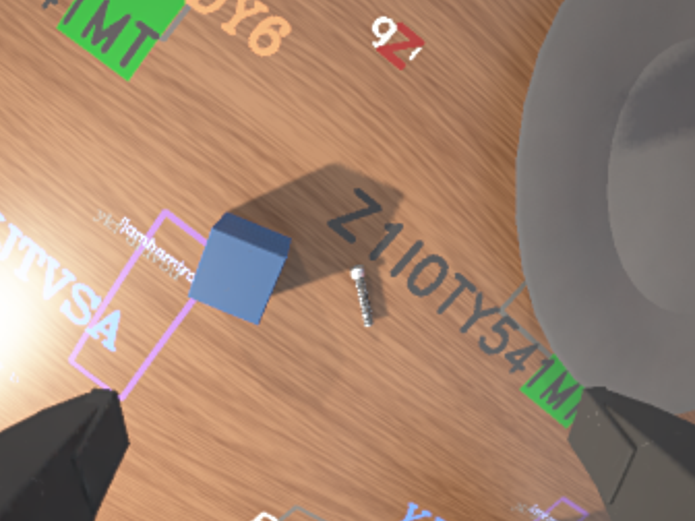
To reach the plate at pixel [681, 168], the hand has to go right.
The depth of the bolt is 193 millimeters.
From the hand's current position, the cube is to the left.
Seen from the hand camera, aiming at the cube calls for a shift up.
Aiming the tool tip at the spot at pixel [212, 493] without moving forward requires 64 millimeters to the left and 118 millimeters down.
With respect to the gripper tips, the lateral displacement of the bolt is 9 millimeters to the right.
